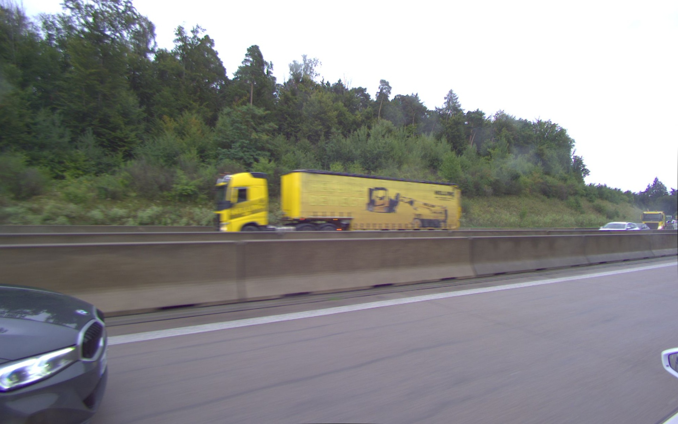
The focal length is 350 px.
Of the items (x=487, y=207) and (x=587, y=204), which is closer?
(x=487, y=207)

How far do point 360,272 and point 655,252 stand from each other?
52.6 feet

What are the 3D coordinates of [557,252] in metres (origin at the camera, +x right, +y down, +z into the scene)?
(7.07, 1.18, 11.39)

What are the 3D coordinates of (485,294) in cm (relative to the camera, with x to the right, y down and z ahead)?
(281, 150, 679)

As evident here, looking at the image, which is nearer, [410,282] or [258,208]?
[410,282]

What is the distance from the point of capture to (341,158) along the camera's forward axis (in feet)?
188

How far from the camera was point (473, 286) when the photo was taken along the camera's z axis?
24.4ft

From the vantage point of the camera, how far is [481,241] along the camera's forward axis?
953cm

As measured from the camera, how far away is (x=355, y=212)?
20.9 metres

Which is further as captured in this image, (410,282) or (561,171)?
(561,171)

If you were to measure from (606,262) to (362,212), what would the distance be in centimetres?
1221

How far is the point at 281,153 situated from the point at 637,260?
4389 cm

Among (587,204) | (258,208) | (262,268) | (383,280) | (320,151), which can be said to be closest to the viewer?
(262,268)

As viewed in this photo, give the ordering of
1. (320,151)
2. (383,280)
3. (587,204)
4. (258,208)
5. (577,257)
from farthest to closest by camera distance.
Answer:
(587,204) → (320,151) → (258,208) → (577,257) → (383,280)

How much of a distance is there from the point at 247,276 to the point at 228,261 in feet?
1.41

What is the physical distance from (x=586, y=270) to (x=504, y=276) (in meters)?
3.26

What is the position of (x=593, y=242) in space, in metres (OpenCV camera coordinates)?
(9.34, 1.00, 12.90)

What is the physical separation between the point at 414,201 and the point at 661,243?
1262 cm

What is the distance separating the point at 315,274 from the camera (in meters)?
6.84

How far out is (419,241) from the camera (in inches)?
326

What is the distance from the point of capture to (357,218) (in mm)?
20965

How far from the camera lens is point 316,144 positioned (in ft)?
217

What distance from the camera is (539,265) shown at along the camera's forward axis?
35.1 feet
